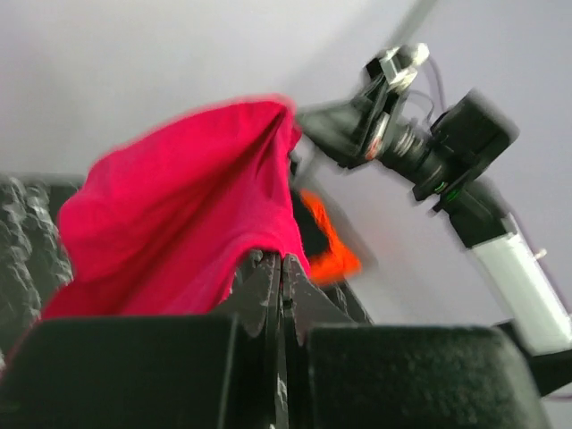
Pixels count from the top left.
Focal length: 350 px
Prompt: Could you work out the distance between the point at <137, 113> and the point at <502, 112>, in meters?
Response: approx 0.803m

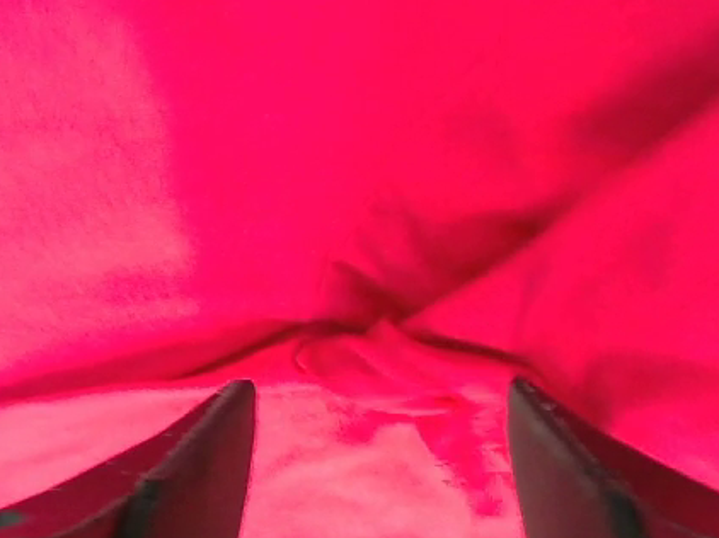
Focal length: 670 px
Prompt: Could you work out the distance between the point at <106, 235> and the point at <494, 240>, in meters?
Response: approx 0.095m

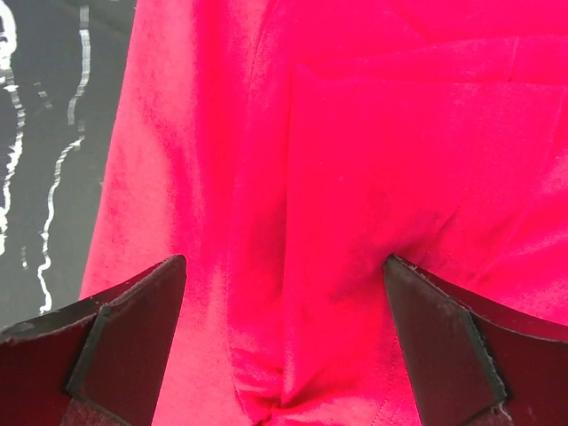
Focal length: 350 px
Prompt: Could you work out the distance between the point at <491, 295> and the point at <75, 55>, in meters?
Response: approx 0.217m

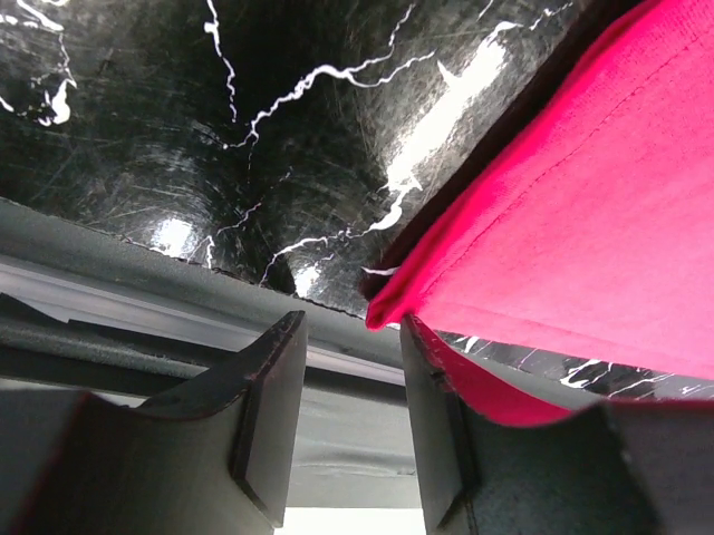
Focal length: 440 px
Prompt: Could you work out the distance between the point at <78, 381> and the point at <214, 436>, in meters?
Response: approx 0.099m

